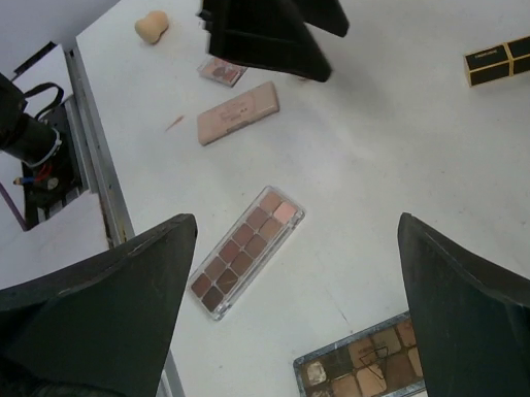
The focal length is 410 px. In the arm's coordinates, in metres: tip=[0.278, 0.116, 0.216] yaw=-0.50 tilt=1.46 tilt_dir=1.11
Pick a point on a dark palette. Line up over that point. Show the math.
Dark palette: at (365, 375)
Spot straight below the gripper: (395, 331)
Gap right in the image ≈ -0.025 m
Gap up in the image ≈ -0.029 m
Image right, in the arm's axes = (cos(yaw), sin(yaw)) = (cos(-0.50), sin(-0.50)) = (0.878, -0.479)
Image up, in the arm's axes = (-sin(yaw), cos(yaw)) = (0.479, 0.878)
Move = gap right × image right + gap up × image up = -0.025 × (0.878, -0.479) + (-0.029) × (0.479, 0.878) = (-0.036, -0.013) m
Goal = tip + move = (0.278, 0.116) + (-0.036, -0.013) = (0.242, 0.103) m
Distance to move = √((-0.036)² + (-0.013)²) = 0.038 m
Lined up before the move (within 0.02 m)? 0.038 ≥ 0.02, so no
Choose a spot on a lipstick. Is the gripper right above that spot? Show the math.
Lipstick: at (509, 57)
Spot straight below the gripper: (395, 331)
Gap right in the image ≈ 0.129 m
Gap up in the image ≈ 0.218 m
Image right, in the arm's axes = (cos(yaw), sin(yaw)) = (cos(-0.50), sin(-0.50)) = (0.878, -0.479)
Image up, in the arm's axes = (-sin(yaw), cos(yaw)) = (0.479, 0.878)
Move = gap right × image right + gap up × image up = 0.129 × (0.878, -0.479) + 0.218 × (0.479, 0.878) = (0.218, 0.130) m
Goal = tip + move = (0.278, 0.116) + (0.218, 0.130) = (0.496, 0.246) m
Distance to move = √(0.218² + 0.130²) = 0.254 m
Lined up (within 0.02 m)? 0.254 ≥ 0.02, so no
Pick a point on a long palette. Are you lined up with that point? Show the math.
Long palette: at (246, 252)
Spot straight below the gripper: (395, 331)
Gap right in the image ≈ -0.137 m
Gap up in the image ≈ 0.084 m
Image right, in the arm's axes = (cos(yaw), sin(yaw)) = (cos(-0.50), sin(-0.50)) = (0.878, -0.479)
Image up, in the arm's axes = (-sin(yaw), cos(yaw)) = (0.479, 0.878)
Move = gap right × image right + gap up × image up = -0.137 × (0.878, -0.479) + 0.084 × (0.479, 0.878) = (-0.080, 0.139) m
Goal = tip + move = (0.278, 0.116) + (-0.080, 0.139) = (0.198, 0.255) m
Distance to move = √((-0.080)² + 0.139²) = 0.160 m
Lined up (within 0.02 m)? 0.160 ≥ 0.02, so no
